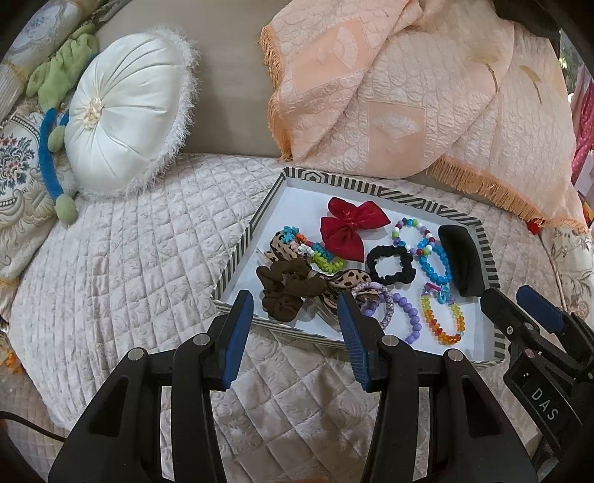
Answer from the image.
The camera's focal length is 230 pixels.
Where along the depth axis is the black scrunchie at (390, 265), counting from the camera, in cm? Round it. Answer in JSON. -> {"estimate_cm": 26}
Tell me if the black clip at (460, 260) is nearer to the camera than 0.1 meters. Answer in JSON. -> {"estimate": false}
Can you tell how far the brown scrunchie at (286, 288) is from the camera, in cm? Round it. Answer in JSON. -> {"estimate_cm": 20}
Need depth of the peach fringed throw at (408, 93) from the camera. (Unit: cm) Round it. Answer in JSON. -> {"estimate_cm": 27}
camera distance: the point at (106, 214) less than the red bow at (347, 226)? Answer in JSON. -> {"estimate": false}
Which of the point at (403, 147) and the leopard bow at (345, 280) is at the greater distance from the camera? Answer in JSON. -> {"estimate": "point at (403, 147)"}
